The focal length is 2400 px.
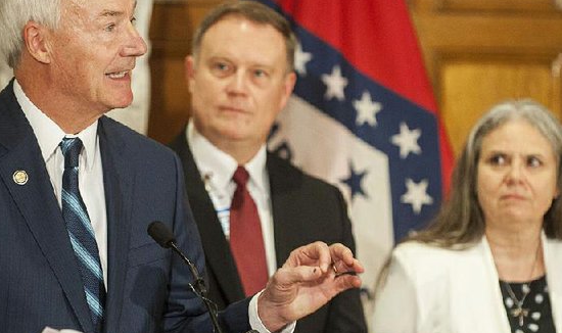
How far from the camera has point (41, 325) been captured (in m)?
4.47

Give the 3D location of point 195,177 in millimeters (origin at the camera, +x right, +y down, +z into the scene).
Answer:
(-245, 31, 6890)

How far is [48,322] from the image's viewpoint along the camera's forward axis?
4462mm

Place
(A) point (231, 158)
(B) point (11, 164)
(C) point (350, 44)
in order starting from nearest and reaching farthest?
(B) point (11, 164) < (A) point (231, 158) < (C) point (350, 44)

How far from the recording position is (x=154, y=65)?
30.2 ft

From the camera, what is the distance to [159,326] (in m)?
4.93

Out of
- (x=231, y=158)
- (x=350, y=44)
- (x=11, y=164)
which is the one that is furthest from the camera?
(x=350, y=44)

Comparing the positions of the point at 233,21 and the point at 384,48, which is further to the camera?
the point at 384,48

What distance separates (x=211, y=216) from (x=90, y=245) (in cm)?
216

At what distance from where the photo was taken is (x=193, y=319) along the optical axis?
4962 mm

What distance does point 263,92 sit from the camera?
7219 mm

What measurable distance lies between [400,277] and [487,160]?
0.49m

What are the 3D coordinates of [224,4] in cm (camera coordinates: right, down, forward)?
(-18, -50, 745)

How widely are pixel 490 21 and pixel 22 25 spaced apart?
5.24 meters

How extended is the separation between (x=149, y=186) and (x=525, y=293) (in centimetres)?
264

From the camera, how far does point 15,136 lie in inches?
183

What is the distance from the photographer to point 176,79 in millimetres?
9250

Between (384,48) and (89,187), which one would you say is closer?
(89,187)

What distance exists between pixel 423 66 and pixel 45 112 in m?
4.24

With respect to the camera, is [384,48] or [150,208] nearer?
[150,208]

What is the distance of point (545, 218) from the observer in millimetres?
7810

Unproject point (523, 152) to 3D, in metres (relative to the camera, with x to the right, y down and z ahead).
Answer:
(0.75, -0.04, 7.44)

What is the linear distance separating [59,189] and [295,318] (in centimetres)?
54
